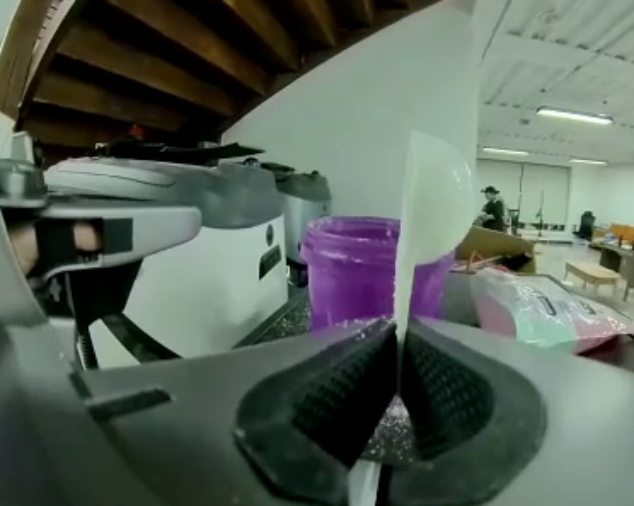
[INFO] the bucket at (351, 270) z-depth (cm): 22
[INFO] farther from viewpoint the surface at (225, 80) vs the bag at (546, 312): surface at (225, 80)
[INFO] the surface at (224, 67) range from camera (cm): 116
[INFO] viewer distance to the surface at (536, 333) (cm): 22
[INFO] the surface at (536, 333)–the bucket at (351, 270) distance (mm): 222
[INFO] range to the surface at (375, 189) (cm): 157
